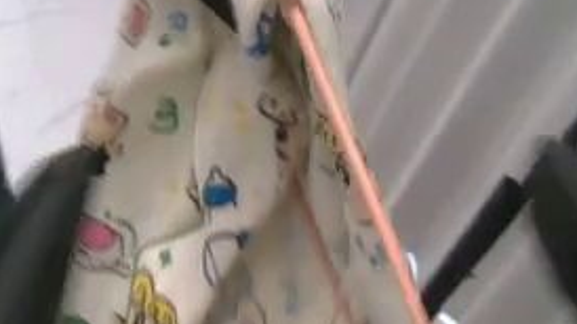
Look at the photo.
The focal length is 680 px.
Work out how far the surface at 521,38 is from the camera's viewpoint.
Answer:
1.49 m
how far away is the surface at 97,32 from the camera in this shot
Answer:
2.06 m
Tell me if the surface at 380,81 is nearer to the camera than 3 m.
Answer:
yep
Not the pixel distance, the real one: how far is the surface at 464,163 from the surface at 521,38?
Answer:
0.32 m
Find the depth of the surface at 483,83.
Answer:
1.57 m
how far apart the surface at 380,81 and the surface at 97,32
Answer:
0.87 m
